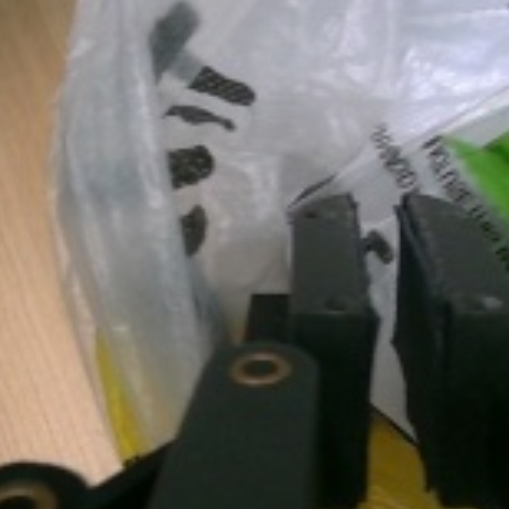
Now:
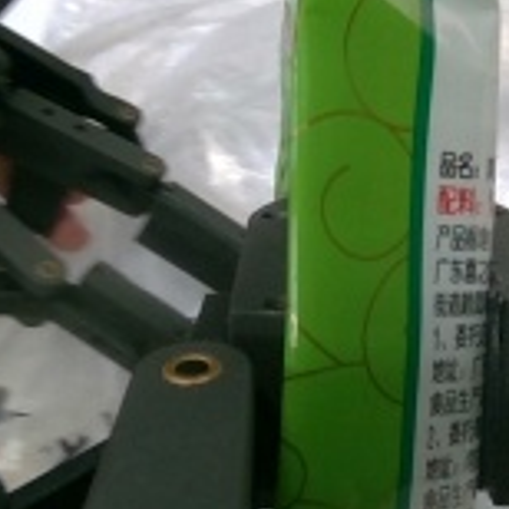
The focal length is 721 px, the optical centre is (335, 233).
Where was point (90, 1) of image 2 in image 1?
out of view
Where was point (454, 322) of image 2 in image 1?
moved
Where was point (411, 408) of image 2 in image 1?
moved
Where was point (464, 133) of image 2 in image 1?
out of view
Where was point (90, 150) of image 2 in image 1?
out of view
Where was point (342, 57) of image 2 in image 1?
out of view
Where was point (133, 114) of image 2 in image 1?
out of view
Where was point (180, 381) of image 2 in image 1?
on the gripper
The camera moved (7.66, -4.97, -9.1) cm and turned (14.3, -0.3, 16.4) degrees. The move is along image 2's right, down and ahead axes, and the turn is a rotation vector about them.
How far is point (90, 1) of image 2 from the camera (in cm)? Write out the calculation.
Same point in image 1: out of view, so can't triangulate
Depth ≈ 26.7 cm
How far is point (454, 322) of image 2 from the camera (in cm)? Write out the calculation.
Same point in image 1: it moved, so can't triangulate
Depth ≈ 7.8 cm
